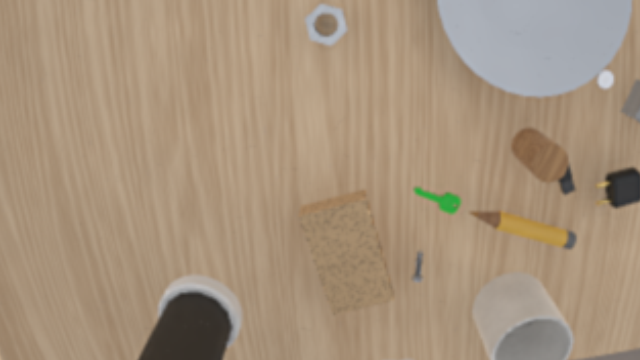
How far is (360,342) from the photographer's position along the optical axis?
1.788 feet

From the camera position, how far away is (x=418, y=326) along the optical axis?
0.535 meters

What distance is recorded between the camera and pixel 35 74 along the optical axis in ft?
1.512

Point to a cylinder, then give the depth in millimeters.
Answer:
[540, 154], 406 millimeters

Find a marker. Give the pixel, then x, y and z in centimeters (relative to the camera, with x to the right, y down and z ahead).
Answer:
[528, 228], at (20.2, 4.7, 47.2)

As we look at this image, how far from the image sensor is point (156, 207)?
502 mm

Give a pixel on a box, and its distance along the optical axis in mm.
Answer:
[346,252], 479 mm

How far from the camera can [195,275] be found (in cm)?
52.5

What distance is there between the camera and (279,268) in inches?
20.39

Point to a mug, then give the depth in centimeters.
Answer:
[526, 342], 51.1 centimeters

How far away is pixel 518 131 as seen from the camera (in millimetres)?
459

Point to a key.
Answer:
(442, 201)

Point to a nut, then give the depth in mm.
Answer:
(326, 37), 424 mm

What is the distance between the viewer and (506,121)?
0.457 metres
